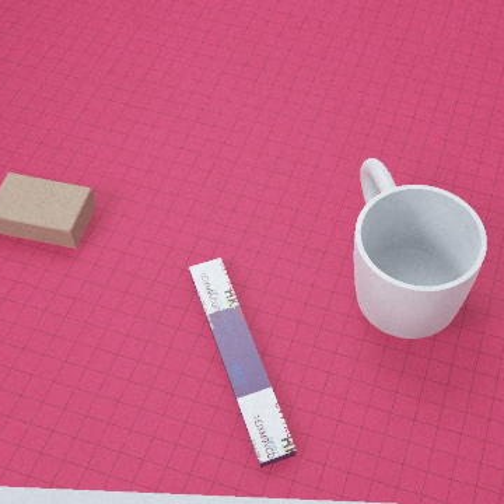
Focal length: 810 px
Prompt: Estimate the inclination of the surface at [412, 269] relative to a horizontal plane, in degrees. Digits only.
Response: 0

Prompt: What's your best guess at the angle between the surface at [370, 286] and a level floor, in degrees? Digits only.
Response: 87

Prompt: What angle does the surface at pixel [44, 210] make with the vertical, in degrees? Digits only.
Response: 90

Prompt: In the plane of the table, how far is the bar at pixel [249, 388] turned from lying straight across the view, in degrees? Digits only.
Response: 71

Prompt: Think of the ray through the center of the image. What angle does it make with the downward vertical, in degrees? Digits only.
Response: 35

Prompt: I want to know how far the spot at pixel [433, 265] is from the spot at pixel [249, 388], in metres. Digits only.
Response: 0.136

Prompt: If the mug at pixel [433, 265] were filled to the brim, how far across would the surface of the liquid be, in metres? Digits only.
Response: 0.066

